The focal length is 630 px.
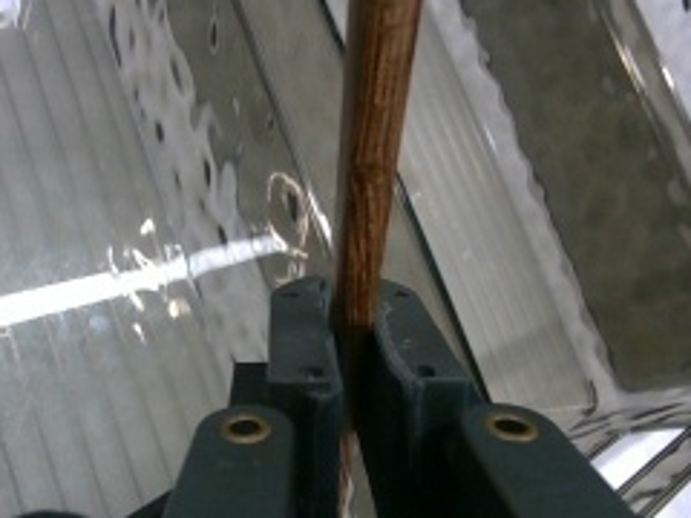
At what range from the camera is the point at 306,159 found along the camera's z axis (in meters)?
0.154

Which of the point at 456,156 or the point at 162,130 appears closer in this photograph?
the point at 162,130

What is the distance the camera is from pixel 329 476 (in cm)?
7.8

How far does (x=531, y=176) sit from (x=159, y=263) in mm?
200

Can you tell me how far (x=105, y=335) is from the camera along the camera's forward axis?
183mm

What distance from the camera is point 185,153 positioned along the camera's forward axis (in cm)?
19.0

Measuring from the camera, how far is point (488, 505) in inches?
2.51

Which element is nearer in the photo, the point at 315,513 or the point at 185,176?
the point at 315,513

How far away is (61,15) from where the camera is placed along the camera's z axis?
8.25 inches

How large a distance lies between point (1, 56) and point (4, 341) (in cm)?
9.3

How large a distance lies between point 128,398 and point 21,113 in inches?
3.78

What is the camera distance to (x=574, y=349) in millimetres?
313

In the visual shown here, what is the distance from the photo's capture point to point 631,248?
0.290 meters

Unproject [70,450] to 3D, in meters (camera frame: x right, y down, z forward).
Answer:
(-0.077, 0.054, 0.167)

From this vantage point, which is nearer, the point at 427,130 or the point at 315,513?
the point at 315,513

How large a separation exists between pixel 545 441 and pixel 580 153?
256mm

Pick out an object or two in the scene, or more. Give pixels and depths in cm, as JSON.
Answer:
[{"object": "stick", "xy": [369, 200], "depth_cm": 7.8}]

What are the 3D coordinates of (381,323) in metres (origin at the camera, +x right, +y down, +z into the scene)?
(0.005, 0.010, 0.092)
